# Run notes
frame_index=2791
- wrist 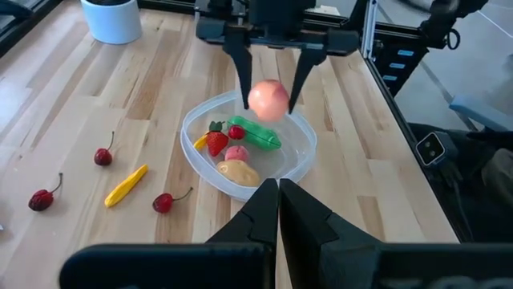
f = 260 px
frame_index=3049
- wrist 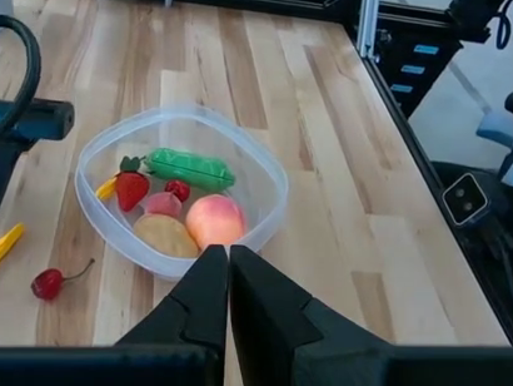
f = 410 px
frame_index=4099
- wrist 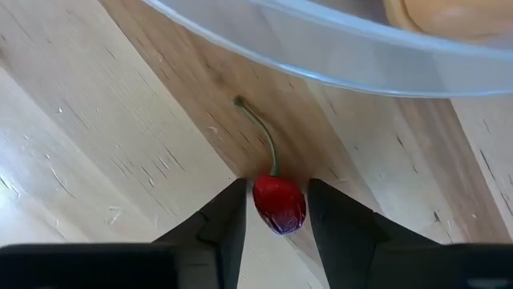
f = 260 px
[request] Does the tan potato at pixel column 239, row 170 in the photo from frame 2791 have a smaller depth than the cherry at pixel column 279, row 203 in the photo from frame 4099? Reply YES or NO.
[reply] NO.
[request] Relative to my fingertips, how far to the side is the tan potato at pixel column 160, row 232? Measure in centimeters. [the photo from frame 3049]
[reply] 4.0 left
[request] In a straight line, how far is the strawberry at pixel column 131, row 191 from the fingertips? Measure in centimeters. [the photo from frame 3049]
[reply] 26.5
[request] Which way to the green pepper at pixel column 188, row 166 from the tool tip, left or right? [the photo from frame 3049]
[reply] left
